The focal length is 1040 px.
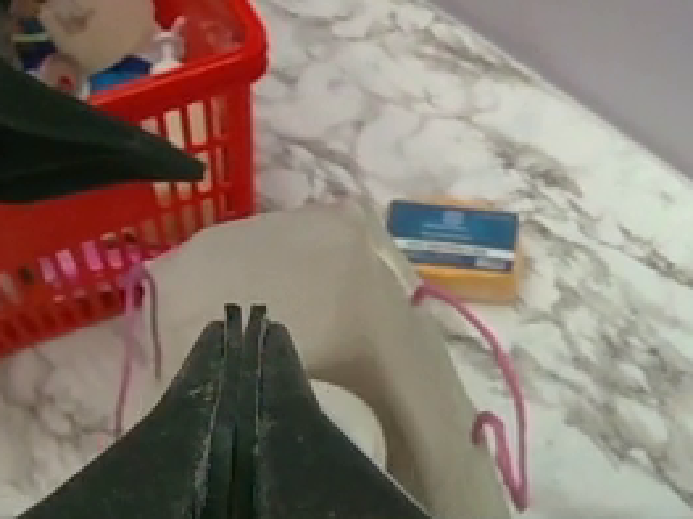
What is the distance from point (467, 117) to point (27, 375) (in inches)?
17.12

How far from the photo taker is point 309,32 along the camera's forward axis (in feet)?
3.331

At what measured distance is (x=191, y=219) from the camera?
749mm

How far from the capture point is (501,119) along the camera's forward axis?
91.8 centimetres

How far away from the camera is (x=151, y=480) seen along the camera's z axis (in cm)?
8.9

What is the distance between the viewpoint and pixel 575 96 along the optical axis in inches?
36.54

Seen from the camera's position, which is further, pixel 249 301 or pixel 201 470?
pixel 249 301

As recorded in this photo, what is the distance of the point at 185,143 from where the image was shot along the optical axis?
2.231ft

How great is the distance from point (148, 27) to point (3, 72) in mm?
531

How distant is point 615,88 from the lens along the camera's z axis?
34.59 inches

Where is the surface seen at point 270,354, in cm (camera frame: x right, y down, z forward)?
(-1.0, 1.2, 12.9)

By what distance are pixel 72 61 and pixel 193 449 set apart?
29.38 inches

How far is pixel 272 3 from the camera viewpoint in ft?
3.438

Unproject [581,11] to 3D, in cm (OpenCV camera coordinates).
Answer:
(19.4, -20.6, 85.9)

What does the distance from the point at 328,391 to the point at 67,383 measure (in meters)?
0.269

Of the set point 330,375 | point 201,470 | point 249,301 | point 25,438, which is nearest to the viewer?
point 201,470

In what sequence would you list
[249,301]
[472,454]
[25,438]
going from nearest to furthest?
[472,454] < [249,301] < [25,438]

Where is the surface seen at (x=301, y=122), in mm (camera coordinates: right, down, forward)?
(-41, -125, 937)

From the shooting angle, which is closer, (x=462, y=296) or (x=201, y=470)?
(x=201, y=470)

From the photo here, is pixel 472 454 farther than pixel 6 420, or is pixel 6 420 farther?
pixel 6 420

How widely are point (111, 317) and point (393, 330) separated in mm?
344

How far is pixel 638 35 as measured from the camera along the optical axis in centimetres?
82.0

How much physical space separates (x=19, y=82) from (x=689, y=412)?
55.2cm
